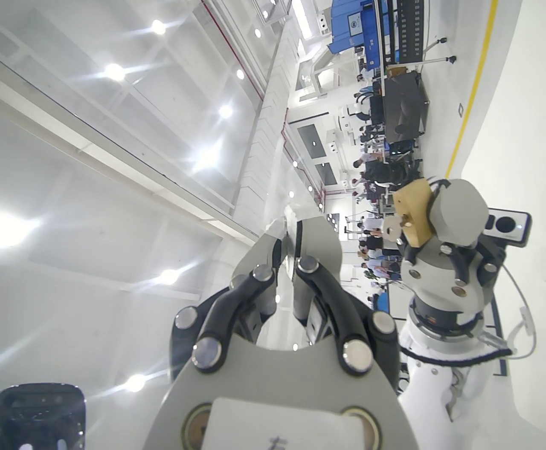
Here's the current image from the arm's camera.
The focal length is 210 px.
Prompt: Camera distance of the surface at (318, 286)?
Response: 0.094 m

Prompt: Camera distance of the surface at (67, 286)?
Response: 2.066 m

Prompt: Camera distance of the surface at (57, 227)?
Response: 2.062 m

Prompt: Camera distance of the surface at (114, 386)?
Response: 2.321 m

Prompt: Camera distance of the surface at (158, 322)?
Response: 2.999 m

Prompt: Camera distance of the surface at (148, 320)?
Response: 2.845 m

